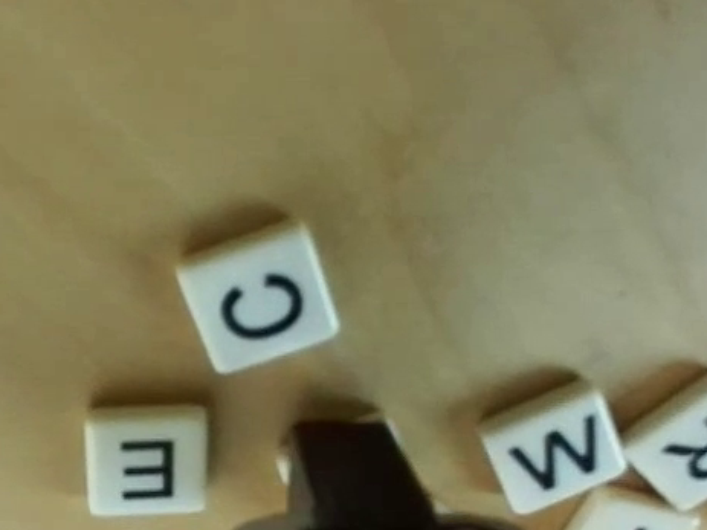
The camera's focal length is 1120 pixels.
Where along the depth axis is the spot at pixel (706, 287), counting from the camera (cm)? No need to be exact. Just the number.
17
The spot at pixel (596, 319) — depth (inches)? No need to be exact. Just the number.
7
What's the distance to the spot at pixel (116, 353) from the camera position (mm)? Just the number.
158
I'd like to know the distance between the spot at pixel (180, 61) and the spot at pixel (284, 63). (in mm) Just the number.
13
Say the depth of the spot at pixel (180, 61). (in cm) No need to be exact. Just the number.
14
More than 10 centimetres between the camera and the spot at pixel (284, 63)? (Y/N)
Y
